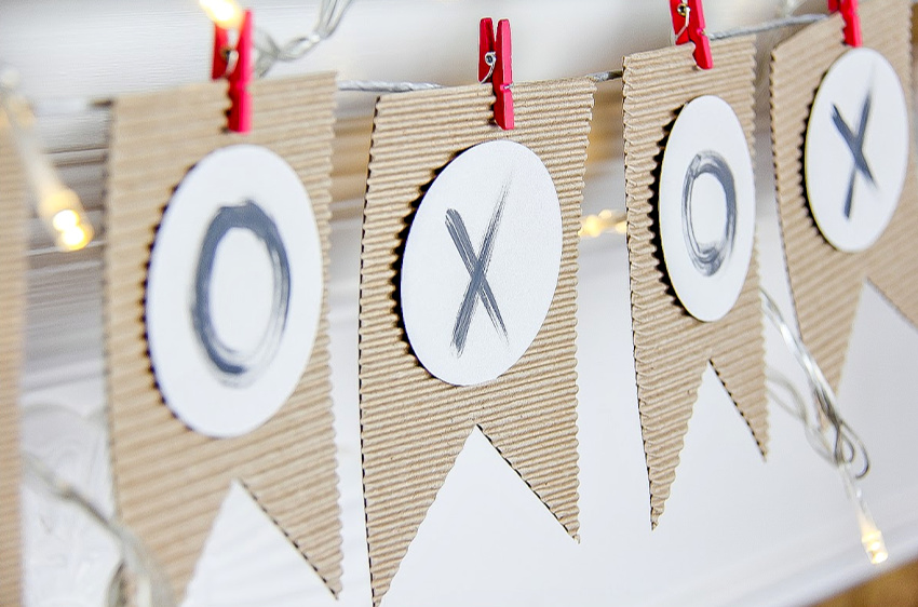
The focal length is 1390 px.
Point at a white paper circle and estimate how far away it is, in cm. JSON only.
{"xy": [234, 292], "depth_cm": 36.0}
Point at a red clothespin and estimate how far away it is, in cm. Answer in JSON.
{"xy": [237, 73], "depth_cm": 35.1}
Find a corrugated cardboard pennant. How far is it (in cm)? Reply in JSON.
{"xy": [394, 373], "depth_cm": 40.4}
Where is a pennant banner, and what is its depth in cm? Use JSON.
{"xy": [191, 329], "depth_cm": 35.1}
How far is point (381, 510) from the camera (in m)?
0.407
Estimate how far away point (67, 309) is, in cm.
42.1
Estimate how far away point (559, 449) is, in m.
0.444
